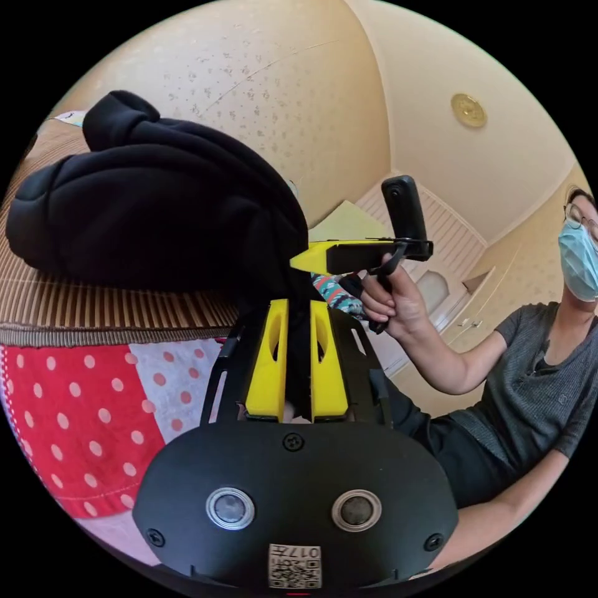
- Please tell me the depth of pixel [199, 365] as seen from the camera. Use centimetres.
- Somewhere near 13.8 cm.
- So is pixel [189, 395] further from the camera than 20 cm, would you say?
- no
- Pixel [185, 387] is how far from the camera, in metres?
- I'd say 0.114 m.
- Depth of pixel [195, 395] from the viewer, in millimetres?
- About 116 mm.
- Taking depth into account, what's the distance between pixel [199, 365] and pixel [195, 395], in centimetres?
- Roughly 2.9 cm.
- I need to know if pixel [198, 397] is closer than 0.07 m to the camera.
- no
